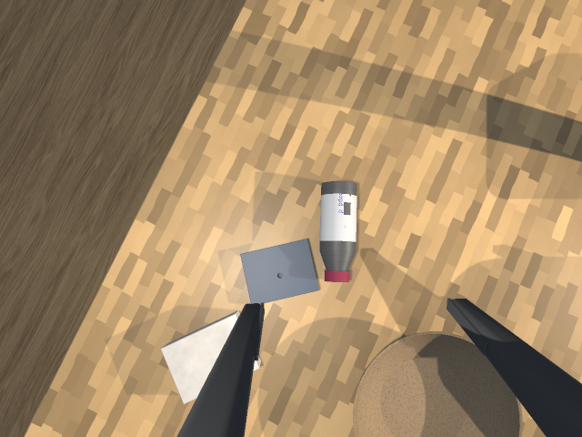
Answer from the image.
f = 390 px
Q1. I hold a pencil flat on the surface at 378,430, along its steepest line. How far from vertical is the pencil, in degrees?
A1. 51

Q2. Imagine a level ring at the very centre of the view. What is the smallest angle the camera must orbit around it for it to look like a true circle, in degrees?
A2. 6

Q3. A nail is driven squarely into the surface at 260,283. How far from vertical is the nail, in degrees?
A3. 0

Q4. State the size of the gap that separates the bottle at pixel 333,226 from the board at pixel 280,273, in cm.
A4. 1

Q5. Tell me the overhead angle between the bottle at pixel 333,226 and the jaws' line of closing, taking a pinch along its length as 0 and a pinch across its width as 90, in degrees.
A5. 87

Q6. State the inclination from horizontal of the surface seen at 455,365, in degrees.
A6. 36

